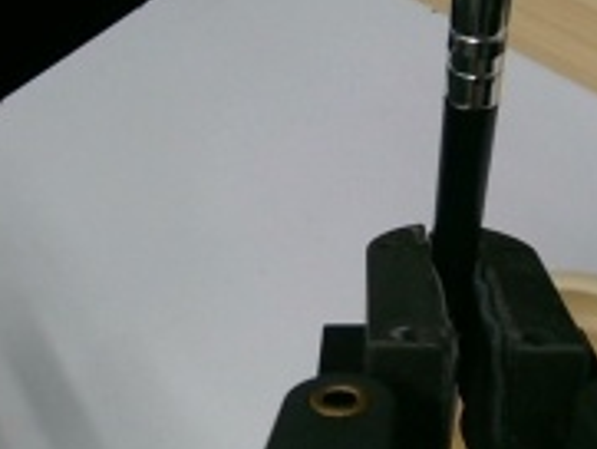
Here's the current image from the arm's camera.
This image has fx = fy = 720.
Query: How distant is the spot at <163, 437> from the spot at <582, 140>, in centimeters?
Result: It comes to 26 cm.
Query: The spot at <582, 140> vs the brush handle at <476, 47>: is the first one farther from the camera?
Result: yes
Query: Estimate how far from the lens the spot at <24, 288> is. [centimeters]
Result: I'd say 43 cm.
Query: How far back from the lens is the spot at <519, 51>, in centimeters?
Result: About 45 cm.
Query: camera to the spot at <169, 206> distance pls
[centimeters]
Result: Close to 43 cm.
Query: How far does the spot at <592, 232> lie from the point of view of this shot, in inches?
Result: 13 in or so.
